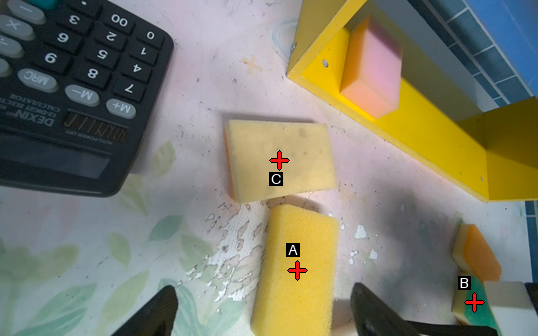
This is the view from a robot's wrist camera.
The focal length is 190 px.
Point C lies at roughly 18.2 centimeters from the camera.
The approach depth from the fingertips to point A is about 5.8 centimeters.
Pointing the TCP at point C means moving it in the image up.
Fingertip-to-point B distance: 42.7 centimeters.
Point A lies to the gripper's right.
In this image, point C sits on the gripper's right.
